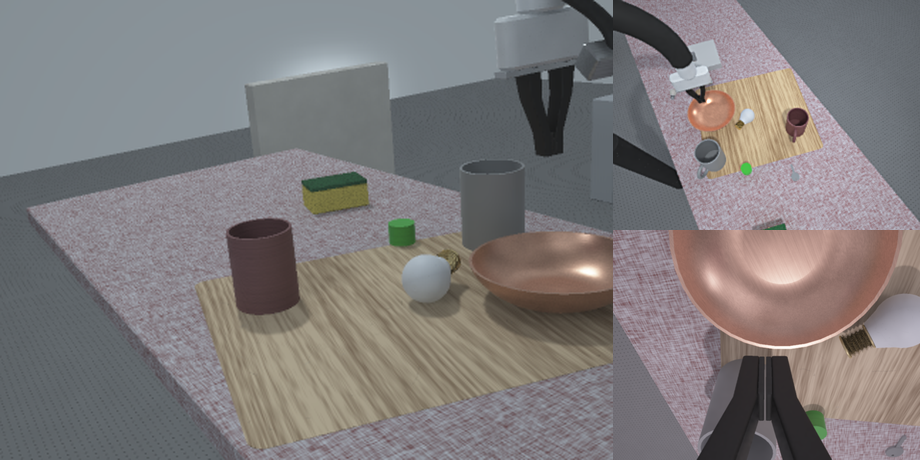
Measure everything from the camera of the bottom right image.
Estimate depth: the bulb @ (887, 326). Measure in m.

about 0.210 m

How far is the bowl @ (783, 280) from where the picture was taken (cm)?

about 22.7 cm

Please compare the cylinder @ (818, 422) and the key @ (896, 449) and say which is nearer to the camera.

the cylinder

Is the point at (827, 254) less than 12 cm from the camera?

nope

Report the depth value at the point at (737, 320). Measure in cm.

about 22.8 cm

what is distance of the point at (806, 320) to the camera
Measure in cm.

about 23.2 cm

